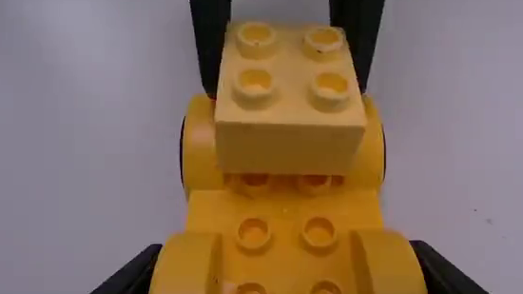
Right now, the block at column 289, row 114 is 0.04 metres from the gripper tips.
